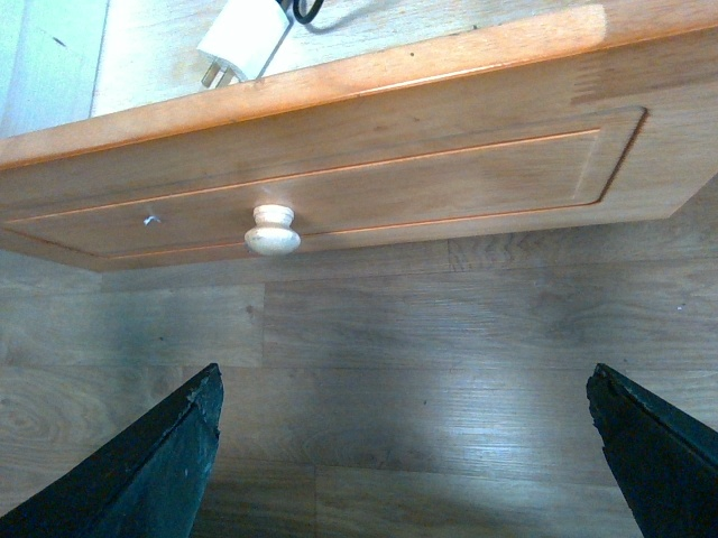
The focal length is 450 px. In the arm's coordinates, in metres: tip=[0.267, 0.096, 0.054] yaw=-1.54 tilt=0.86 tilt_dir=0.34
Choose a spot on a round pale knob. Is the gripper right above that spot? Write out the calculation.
Round pale knob: at (272, 229)
Spot straight below the gripper: (492, 398)
Error right in the picture ~ -0.071 m
Error up in the picture ~ 0.066 m
Picture right, in the arm's axes = (cos(yaw), sin(yaw)) = (cos(-1.54), sin(-1.54)) = (0.031, -1.000)
Picture up, in the arm's axes = (-sin(yaw), cos(yaw)) = (1.000, 0.031)
Move = error right * picture right + error up * picture up = -0.071 * (0.031, -1.000) + 0.066 * (1.000, 0.031) = (0.064, 0.073) m
Goal = tip + move = (0.267, 0.096) + (0.064, 0.073) = (0.331, 0.169) m
Distance to move = sqrt(0.064**2 + 0.073**2) = 0.097 m
Lined up (within 0.02 m)? 0.097 >= 0.02, so no
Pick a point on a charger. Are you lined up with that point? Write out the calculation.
Charger: at (244, 42)
Spot straight below the gripper: (492, 398)
Error right in the picture ~ -0.118 m
Error up in the picture ~ 0.208 m
Picture right, in the arm's axes = (cos(yaw), sin(yaw)) = (cos(-1.54), sin(-1.54)) = (0.031, -1.000)
Picture up, in the arm's axes = (-sin(yaw), cos(yaw)) = (1.000, 0.031)
Move = error right * picture right + error up * picture up = -0.118 * (0.031, -1.000) + 0.208 * (1.000, 0.031) = (0.204, 0.124) m
Goal = tip + move = (0.267, 0.096) + (0.204, 0.124) = (0.471, 0.220) m
Distance to move = sqrt(0.204**2 + 0.124**2) = 0.239 m
Lined up (within 0.02 m)? 0.239 >= 0.02, so no
